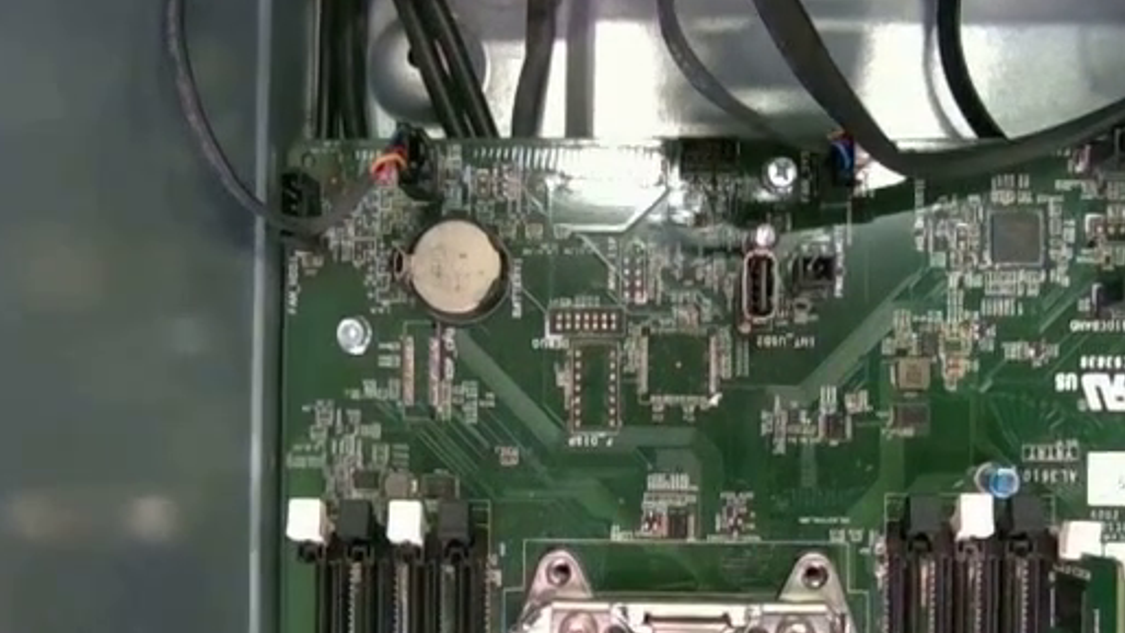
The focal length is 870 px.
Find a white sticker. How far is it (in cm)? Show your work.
Pixel: (1117, 476)
Edge pixels: (1117, 452), (1117, 507)
Size in the image = 507 - 452 = 55 px
True size ~ 1.2 cm
Depth = focal length * true size / size in the image = 870 * 1.2 / 55 = 19.0 cm
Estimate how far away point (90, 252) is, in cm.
13.3
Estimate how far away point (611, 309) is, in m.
0.19
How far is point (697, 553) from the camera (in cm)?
19.1
